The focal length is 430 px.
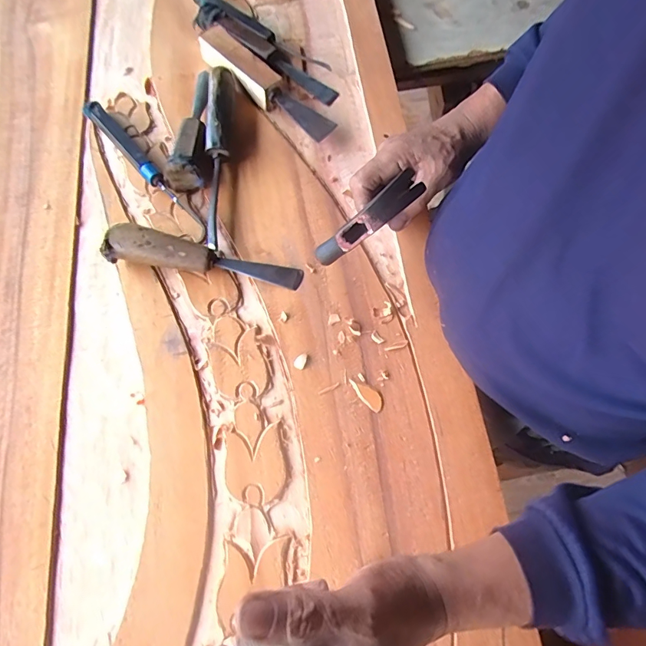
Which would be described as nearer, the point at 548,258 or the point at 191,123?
the point at 548,258

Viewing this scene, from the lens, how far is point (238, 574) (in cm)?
38.2

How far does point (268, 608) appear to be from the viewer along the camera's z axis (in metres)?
0.21

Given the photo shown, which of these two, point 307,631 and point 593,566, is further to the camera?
point 593,566

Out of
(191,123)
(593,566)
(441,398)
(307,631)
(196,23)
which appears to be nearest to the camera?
(307,631)

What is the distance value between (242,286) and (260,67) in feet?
0.95

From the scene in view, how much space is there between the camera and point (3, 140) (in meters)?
0.53

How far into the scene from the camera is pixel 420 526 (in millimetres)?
387

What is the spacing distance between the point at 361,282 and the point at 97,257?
298 millimetres

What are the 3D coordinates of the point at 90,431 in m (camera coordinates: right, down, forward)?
(-0.226, 0.105, 0.425)

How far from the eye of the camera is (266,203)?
1.631ft

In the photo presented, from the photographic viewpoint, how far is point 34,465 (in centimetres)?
41.5

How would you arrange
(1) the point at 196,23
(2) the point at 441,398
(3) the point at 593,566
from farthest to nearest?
(1) the point at 196,23
(2) the point at 441,398
(3) the point at 593,566

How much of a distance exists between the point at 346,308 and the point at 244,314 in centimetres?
10.9

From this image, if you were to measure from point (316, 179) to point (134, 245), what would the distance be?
0.715ft

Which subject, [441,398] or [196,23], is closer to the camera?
[441,398]

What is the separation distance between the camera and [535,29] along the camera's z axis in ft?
1.29

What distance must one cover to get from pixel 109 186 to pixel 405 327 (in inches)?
15.24

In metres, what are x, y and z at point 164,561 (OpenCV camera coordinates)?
(-0.140, 0.210, 0.387)

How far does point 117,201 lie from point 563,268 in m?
0.47

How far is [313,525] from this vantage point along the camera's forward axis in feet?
1.29

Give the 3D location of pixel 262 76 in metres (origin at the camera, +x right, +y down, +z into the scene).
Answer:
(-0.075, -0.306, 0.524)

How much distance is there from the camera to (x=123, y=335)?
45.4 centimetres
